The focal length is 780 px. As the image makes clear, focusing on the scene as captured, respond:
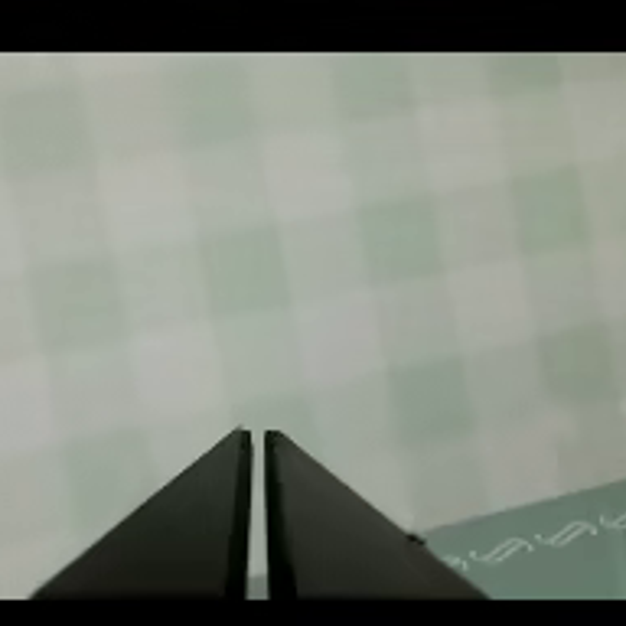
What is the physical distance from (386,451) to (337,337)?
0.200 ft

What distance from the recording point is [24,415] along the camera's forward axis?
34.9 centimetres

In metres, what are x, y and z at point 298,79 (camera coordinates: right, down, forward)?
(-0.007, -0.112, 0.381)

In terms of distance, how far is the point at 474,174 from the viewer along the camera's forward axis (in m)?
0.40

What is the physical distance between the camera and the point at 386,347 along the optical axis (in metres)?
0.39

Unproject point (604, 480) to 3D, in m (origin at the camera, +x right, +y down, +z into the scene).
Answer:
(0.149, 0.086, 0.406)

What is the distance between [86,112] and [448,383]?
0.22m

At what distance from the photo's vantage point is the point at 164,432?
0.36 metres

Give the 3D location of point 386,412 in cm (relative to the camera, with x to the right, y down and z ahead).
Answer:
(3.6, 4.9, 38.4)

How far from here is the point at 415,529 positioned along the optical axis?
0.39 meters

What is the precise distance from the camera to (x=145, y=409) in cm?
36.1

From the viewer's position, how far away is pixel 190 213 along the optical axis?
36.8 cm

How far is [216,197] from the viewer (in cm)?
37.1

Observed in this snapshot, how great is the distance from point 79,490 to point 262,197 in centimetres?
16.2

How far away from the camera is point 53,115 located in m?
0.36

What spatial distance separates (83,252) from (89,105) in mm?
68

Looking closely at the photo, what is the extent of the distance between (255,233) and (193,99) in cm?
6.9

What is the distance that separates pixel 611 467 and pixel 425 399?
0.347 ft
